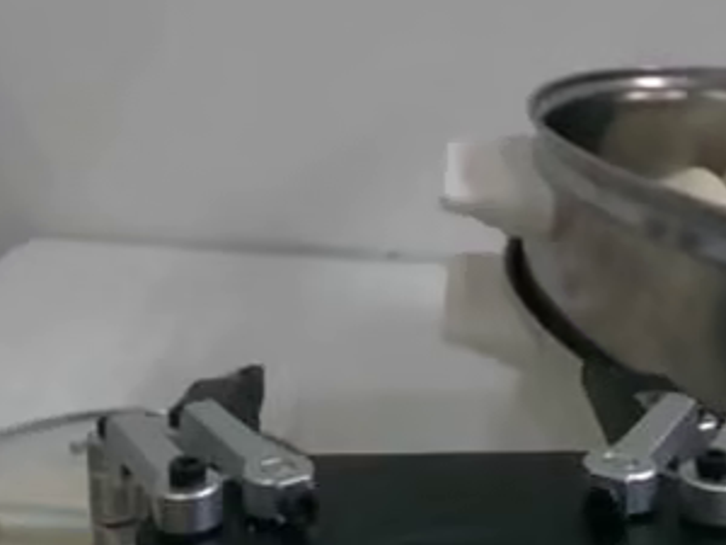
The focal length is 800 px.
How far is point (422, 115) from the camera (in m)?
0.669
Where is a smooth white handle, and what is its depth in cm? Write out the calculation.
Pixel: (499, 192)
Edges: (444, 186), (548, 186)
Apparent size = 548 - 444 = 104 px
Physical size ≈ 4.2 cm
Depth = focal length · physical size / apparent size = 800 · 4.2 / 104 = 32.3 cm
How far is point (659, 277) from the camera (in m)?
0.256
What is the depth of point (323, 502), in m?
0.156
